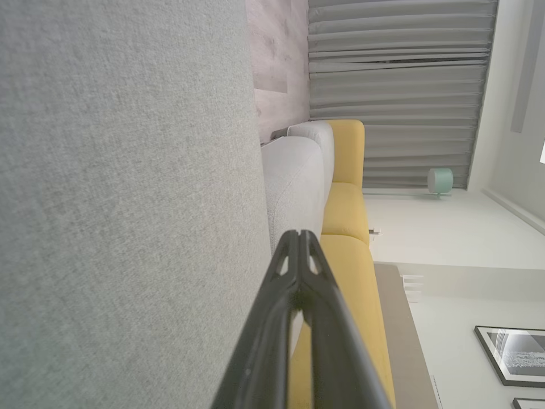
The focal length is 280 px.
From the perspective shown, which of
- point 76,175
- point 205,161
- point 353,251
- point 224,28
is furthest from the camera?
point 353,251

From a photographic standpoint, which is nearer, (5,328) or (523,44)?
(5,328)

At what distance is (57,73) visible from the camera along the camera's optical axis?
12.6 centimetres

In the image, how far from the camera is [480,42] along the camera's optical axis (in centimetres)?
285.8

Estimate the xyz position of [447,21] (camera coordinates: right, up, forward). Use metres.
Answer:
(1.911, 2.015, 2.876)

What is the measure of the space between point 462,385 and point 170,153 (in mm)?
1790

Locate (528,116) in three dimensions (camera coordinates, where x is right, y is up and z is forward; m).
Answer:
(2.634, 0.920, 2.588)

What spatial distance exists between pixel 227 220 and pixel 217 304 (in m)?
0.081

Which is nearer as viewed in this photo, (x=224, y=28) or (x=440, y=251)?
(x=224, y=28)

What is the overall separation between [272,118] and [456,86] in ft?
8.484

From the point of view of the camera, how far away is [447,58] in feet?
9.824

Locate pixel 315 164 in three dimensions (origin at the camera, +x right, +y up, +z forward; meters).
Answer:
(0.197, 0.183, 1.264)

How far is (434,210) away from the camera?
2800 millimetres

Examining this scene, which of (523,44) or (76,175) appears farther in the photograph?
(523,44)

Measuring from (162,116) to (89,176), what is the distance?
0.069m

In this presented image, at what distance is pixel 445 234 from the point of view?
7.432ft

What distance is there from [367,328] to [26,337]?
3.542 ft

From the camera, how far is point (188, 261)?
21.6 centimetres

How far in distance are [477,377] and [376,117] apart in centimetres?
290.1

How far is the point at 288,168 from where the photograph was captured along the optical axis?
2.907ft

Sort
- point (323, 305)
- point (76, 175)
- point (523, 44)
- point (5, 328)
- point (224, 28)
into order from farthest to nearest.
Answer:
1. point (523, 44)
2. point (224, 28)
3. point (76, 175)
4. point (5, 328)
5. point (323, 305)

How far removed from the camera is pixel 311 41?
328.9 cm

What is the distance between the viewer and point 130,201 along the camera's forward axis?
16.4 centimetres
